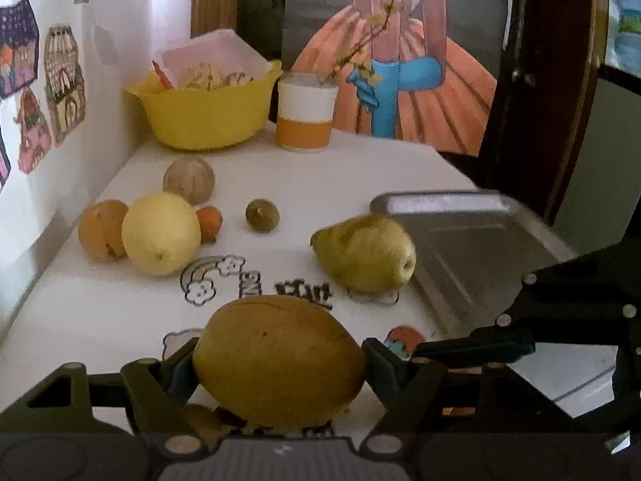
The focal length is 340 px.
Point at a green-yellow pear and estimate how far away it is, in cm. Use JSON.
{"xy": [366, 253], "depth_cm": 20.1}
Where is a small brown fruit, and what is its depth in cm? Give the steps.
Pixel: (262, 215)
Edges: (245, 215), (280, 215)
Apparent size = 280 - 245 = 35 px
Actual size ≈ 2.8 cm
Distance = focal length × actual size / apparent size = 340 × 2.8 / 35 = 27.2 cm
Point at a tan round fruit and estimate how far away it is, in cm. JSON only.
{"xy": [188, 181], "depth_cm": 29.7}
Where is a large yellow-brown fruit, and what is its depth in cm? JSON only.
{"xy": [279, 359], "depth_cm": 11.2}
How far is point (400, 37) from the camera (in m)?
0.653
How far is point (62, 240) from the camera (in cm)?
25.0
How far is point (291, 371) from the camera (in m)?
0.111
